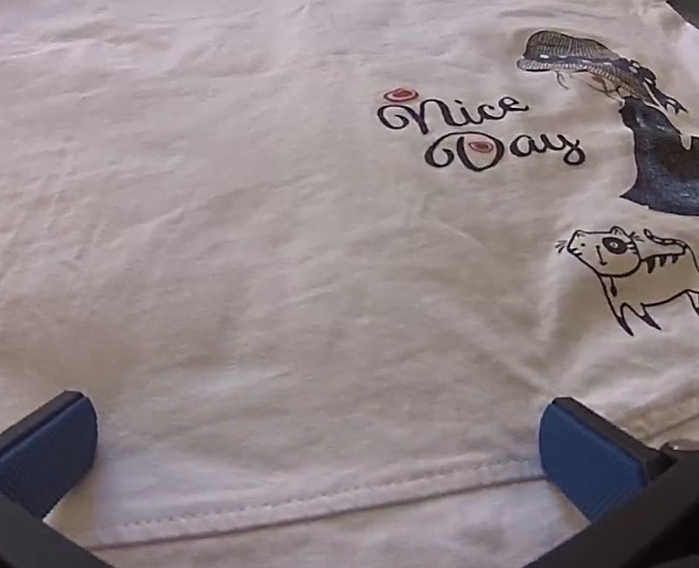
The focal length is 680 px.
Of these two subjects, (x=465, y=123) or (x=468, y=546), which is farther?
(x=465, y=123)

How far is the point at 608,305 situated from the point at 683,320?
25mm

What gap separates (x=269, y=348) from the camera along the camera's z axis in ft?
0.56

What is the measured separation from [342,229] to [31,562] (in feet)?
0.49

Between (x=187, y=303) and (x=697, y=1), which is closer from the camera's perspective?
(x=187, y=303)

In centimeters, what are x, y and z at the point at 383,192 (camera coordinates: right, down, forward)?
(1.1, -2.9, 21.6)

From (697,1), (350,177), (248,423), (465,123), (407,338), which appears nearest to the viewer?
(248,423)

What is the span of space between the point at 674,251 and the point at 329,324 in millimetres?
119

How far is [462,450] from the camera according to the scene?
152 millimetres

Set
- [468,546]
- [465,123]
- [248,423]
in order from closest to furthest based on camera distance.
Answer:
[468,546], [248,423], [465,123]

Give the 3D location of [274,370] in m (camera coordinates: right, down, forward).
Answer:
(-0.018, 0.021, 0.165)

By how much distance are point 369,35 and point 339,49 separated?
0.03 metres

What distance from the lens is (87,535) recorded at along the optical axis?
127mm

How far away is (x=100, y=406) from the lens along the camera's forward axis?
15.3cm

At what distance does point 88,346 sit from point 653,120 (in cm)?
24.6

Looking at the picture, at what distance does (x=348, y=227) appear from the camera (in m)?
0.20

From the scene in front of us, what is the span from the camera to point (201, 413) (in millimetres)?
155

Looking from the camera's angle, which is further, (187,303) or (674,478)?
(187,303)

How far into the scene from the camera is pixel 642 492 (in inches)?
3.28

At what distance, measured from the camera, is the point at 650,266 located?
20.1cm

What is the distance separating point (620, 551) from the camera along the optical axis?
71 mm

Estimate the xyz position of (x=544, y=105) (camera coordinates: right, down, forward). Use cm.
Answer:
(8.1, -7.3, 26.9)

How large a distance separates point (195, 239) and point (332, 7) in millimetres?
194
